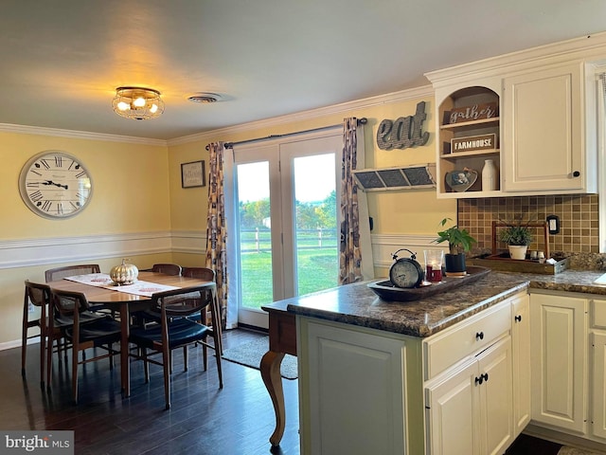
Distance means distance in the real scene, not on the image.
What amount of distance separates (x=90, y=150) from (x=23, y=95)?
5.65ft

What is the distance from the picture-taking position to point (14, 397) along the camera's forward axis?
3.28 meters

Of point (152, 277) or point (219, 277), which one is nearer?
point (152, 277)

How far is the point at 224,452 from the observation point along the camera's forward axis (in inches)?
98.3

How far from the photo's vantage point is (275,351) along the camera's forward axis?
2.40 m

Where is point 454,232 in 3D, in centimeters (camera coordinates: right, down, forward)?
(87, 3, 257)

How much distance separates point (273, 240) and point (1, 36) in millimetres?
2988

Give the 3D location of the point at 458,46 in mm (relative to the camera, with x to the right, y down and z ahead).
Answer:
(909, -1052, 2609)

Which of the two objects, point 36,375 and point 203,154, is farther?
point 203,154

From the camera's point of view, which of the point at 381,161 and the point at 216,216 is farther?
the point at 216,216

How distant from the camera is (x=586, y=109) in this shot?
8.50 ft

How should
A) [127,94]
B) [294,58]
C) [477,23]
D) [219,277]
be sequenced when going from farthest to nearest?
[219,277] > [127,94] > [294,58] > [477,23]

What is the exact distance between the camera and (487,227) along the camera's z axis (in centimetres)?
322

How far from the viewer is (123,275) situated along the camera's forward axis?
147 inches

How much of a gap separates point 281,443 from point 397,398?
1.16m

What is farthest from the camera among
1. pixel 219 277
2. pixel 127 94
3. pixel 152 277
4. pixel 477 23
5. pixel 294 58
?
pixel 219 277

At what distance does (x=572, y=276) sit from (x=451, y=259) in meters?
0.74

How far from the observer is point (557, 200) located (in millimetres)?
2922

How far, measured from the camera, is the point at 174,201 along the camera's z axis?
5.82 metres

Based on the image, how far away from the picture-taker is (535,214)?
9.87ft

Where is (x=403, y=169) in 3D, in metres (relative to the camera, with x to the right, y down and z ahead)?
(0.79, -0.45, 3.48)

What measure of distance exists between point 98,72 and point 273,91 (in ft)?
4.10

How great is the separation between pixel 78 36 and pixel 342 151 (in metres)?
2.33
